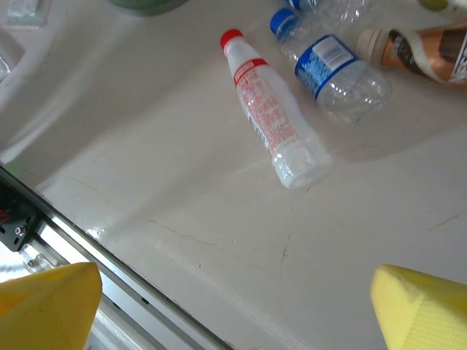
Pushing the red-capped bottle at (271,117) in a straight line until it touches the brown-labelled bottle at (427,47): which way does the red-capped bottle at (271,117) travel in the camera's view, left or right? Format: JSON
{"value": "right"}
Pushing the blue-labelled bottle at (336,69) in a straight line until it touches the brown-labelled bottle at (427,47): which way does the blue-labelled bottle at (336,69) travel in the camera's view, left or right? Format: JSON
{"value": "right"}
